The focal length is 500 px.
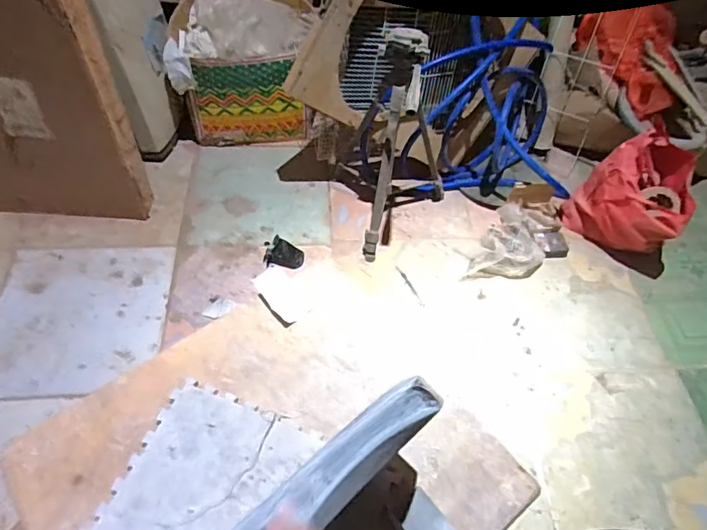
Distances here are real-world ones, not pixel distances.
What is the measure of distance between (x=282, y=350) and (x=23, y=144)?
2.963 feet

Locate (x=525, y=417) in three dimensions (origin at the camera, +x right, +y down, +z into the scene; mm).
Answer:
(369, 328, 1078)

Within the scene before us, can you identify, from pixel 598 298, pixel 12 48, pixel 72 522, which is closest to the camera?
pixel 72 522

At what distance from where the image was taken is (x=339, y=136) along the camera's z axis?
1.375m

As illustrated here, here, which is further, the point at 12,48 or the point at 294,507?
the point at 12,48

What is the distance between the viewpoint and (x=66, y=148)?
1176 mm

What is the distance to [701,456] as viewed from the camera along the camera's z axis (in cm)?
104.4

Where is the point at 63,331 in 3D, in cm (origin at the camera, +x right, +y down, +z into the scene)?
(-64.9, 14.9, 112.3)

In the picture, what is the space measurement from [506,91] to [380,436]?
3.770 ft

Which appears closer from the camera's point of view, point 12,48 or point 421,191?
point 12,48

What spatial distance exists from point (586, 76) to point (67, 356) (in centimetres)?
150.9

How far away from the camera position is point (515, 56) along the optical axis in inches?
54.66

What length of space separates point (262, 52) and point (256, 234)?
1.588 ft

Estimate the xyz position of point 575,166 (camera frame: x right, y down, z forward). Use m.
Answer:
(0.673, -0.299, 1.519)

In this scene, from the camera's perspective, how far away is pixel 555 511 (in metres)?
0.985

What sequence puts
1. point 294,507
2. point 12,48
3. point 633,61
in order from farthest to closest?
point 633,61, point 12,48, point 294,507

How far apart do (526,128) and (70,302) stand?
4.387 feet

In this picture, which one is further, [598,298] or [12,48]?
[598,298]

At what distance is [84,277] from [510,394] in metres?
1.017

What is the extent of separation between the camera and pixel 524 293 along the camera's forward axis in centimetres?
128.7

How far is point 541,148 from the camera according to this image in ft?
5.043

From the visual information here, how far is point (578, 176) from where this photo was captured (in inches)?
59.71

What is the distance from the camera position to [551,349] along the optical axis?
1203 mm
